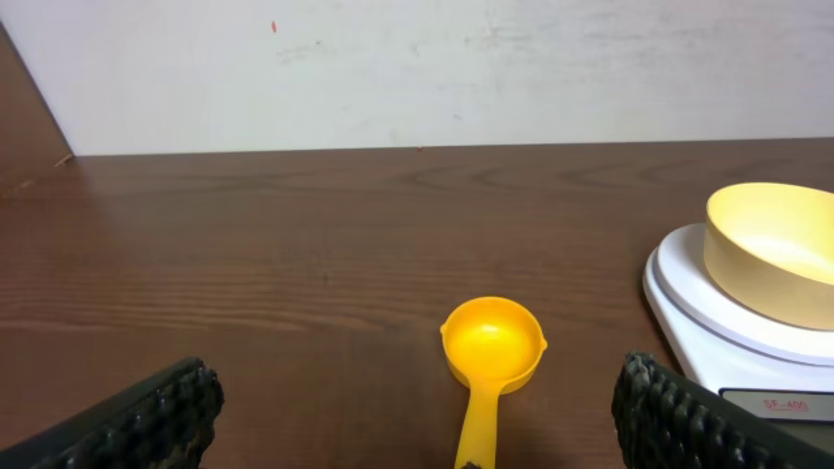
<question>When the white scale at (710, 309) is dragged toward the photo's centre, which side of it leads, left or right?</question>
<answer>Left.</answer>
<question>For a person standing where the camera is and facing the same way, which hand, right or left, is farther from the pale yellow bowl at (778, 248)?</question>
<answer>Left.</answer>
